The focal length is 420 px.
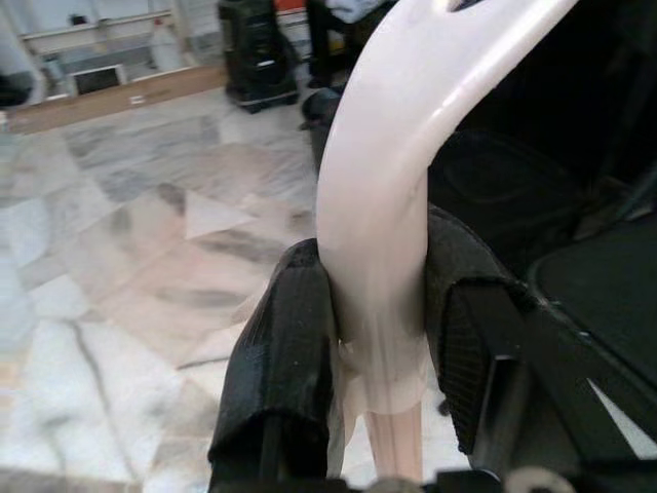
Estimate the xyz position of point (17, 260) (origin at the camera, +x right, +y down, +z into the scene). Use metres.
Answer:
(-0.850, 0.051, 1.131)

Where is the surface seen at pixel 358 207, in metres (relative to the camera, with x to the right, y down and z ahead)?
(0.005, -0.005, 0.065)

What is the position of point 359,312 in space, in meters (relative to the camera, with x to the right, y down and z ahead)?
(0.006, 0.013, 0.077)

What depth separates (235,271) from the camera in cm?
104.0

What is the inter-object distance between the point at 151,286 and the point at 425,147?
42.31 inches

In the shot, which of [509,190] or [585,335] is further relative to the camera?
[509,190]

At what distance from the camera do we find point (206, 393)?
822mm

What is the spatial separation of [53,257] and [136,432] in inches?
23.99

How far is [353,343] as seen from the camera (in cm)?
8.3

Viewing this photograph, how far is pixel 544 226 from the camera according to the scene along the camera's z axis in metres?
0.800

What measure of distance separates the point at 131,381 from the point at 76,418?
11.3 cm

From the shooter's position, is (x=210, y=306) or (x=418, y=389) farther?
(x=210, y=306)

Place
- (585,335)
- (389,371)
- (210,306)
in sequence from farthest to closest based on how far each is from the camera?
(210,306)
(585,335)
(389,371)

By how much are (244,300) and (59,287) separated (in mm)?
492

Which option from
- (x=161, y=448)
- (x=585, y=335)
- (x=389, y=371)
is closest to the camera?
(x=389, y=371)

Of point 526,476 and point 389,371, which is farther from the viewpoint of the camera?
point 389,371

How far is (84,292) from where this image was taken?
102.5cm

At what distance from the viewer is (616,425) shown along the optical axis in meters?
0.063

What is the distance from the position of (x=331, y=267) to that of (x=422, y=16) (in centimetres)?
4.2

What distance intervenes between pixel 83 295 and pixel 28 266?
0.751 feet

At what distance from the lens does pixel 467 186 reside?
858 mm

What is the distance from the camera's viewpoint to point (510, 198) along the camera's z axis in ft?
2.724

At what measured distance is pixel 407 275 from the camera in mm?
72
